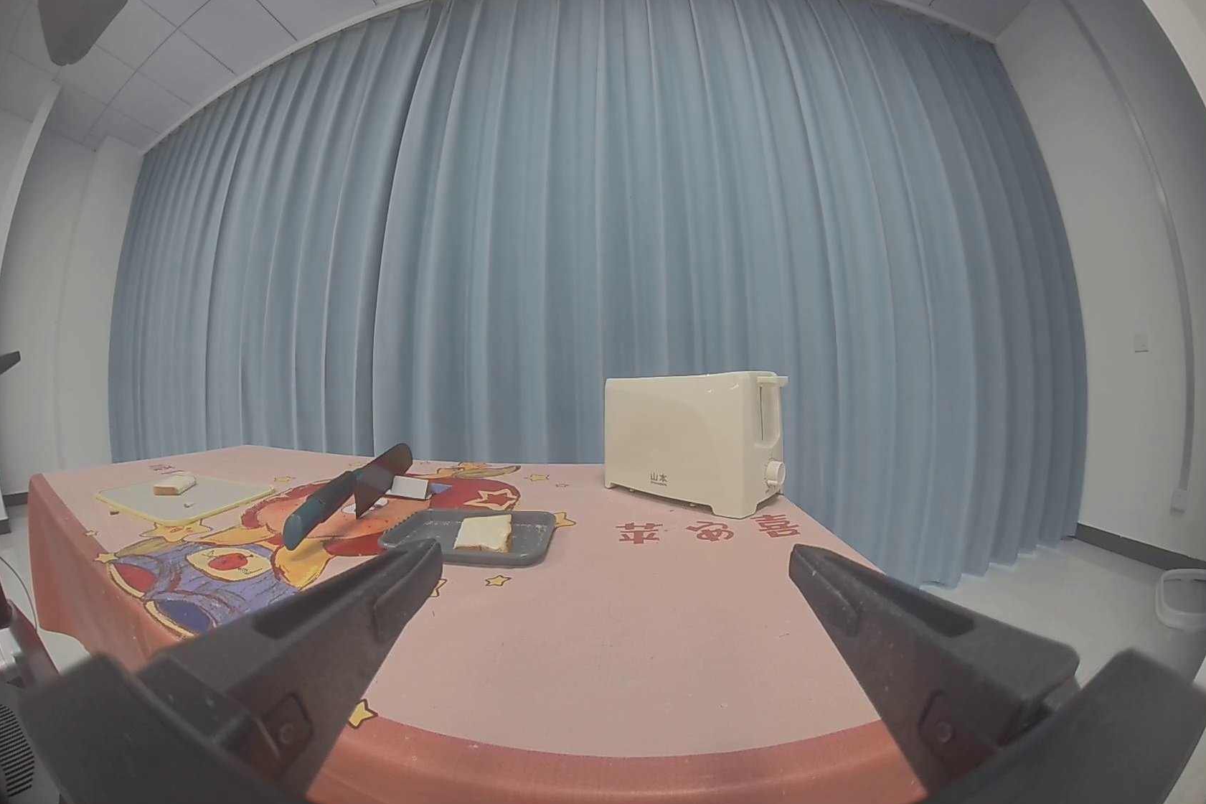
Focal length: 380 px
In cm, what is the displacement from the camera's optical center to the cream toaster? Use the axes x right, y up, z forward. [8.9, -8.7, 42.2]
